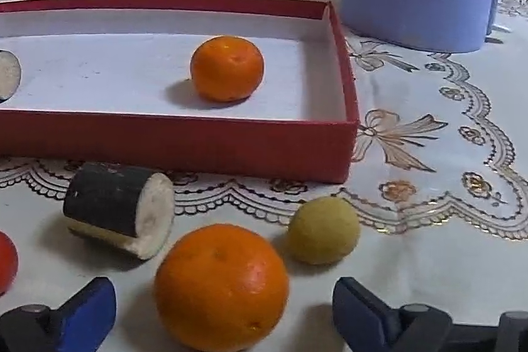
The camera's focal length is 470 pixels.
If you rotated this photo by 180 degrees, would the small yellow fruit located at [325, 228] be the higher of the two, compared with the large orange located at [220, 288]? no
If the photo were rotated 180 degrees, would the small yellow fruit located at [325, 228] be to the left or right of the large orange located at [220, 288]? left
